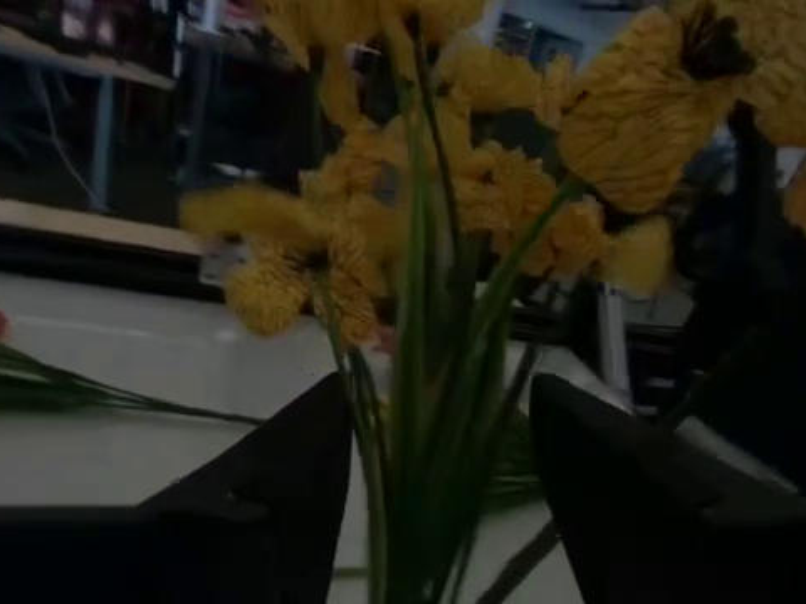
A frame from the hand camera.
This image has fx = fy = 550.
Along where the gripper points, the separation between its tips and the stem @ (541, 544) is 193 mm.
To line the gripper up with the stem @ (541, 544), it needs to move 86 mm right.
